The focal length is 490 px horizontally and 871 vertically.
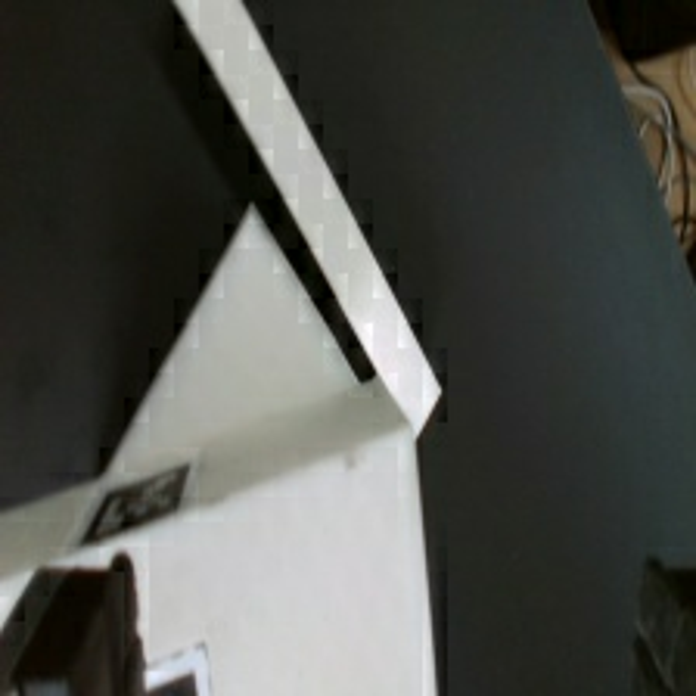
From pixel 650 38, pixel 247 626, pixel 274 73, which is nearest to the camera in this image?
pixel 247 626

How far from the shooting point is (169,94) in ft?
0.794

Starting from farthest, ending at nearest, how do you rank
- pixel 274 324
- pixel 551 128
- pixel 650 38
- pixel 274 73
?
pixel 650 38, pixel 551 128, pixel 274 73, pixel 274 324

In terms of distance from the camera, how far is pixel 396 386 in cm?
24.6

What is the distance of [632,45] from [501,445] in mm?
1086

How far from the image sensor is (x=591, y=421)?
1.005 feet

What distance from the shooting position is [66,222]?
0.781ft

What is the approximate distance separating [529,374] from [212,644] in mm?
238

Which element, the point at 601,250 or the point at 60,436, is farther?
the point at 601,250

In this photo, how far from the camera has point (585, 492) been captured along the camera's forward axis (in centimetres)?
31.0

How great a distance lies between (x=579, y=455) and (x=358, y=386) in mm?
226

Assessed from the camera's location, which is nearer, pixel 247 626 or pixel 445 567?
pixel 247 626

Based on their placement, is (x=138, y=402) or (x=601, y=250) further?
(x=601, y=250)

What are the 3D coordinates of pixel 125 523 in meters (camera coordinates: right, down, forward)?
(-0.046, 0.021, 0.100)

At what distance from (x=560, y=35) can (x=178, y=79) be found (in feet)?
0.684

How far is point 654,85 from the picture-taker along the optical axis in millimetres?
1149

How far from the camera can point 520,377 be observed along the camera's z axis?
29.4cm

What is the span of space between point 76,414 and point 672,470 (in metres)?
0.357

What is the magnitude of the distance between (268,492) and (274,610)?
0.047ft

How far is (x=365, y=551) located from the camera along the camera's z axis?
104 millimetres

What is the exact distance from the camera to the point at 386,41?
0.260 meters

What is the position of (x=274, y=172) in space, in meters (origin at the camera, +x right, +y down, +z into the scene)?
(-0.036, -0.044, 0.226)

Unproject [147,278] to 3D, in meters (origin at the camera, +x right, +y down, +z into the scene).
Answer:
(-0.103, -0.018, 0.247)
